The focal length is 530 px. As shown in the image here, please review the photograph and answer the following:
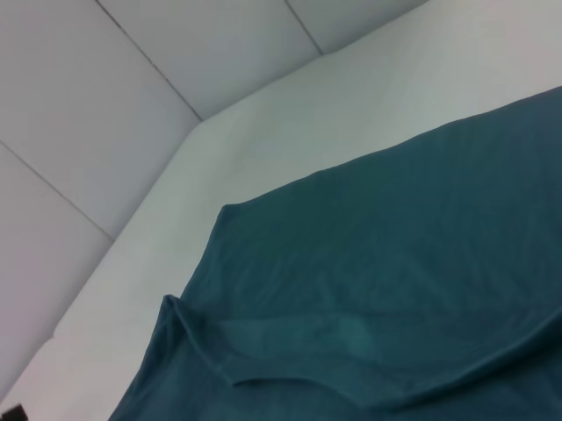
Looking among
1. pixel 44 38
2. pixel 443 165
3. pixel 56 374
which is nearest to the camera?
pixel 443 165

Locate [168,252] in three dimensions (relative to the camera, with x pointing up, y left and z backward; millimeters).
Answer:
(-61, 183, -827)

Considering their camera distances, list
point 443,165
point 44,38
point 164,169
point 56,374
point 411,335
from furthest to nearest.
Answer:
point 164,169 > point 44,38 > point 56,374 > point 443,165 > point 411,335

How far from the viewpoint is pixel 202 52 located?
1.11 metres

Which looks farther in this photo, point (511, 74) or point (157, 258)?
point (157, 258)

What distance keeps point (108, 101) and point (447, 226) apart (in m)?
0.86

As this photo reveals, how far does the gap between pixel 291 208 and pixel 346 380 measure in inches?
11.45

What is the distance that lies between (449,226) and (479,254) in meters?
0.05

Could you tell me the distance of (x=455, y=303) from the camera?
0.39 metres

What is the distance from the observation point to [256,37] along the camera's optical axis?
103.3cm

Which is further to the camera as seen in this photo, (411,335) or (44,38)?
(44,38)

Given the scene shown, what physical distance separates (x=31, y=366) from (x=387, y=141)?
2.188 feet

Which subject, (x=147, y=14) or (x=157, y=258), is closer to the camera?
(x=157, y=258)

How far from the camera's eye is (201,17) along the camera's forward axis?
41.18 inches

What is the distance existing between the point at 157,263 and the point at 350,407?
0.50 metres

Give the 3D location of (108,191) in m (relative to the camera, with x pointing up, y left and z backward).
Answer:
(0.043, 0.356, -1.071)

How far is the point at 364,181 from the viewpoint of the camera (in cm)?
59.4

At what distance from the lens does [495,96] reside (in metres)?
0.55

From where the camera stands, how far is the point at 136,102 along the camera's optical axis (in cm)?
115.9

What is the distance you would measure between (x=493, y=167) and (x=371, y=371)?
8.37 inches

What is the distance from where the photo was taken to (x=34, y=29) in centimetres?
101.0

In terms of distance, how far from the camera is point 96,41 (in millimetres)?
1107

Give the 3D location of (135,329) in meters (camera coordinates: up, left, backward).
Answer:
(-0.154, 0.199, -0.708)
